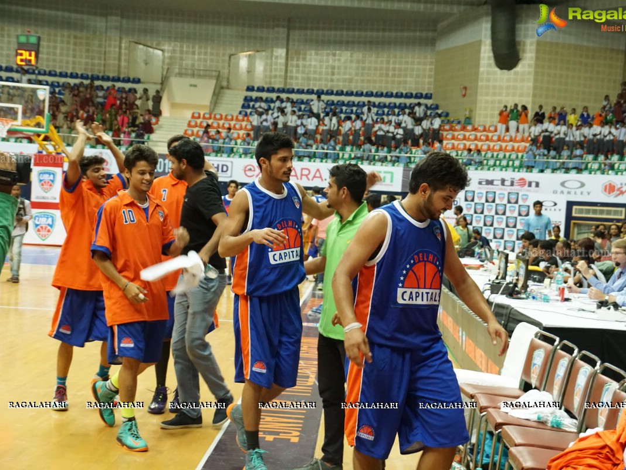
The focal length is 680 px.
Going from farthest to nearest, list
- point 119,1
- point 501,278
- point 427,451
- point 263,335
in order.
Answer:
point 119,1 > point 501,278 > point 263,335 > point 427,451

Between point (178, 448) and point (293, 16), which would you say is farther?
point (293, 16)

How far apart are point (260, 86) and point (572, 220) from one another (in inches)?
657

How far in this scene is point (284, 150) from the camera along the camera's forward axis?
162 inches

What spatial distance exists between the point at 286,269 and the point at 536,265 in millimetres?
7910

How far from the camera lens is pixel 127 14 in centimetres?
3036

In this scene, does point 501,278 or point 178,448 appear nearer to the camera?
point 178,448

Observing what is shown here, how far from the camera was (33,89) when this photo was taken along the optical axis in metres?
14.5

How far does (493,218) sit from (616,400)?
15.6m

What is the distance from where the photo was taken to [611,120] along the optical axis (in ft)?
75.5

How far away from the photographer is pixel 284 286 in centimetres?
412

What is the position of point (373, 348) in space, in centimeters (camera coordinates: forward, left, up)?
(321, -29, -54)

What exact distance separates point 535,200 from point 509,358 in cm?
1398

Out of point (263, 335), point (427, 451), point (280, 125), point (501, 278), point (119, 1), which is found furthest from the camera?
point (119, 1)

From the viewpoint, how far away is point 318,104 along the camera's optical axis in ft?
88.1

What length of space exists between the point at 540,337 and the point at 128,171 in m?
3.57

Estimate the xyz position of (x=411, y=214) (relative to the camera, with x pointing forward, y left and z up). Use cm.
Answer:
(324, -47, 10)

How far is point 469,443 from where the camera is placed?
476 cm

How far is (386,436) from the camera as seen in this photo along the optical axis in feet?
10.3

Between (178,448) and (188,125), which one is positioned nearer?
(178,448)

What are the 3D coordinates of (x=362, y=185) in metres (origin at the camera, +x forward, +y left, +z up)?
(4.47, -0.33, 0.33)

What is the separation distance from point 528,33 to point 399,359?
2448cm

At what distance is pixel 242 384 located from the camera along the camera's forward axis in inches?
250
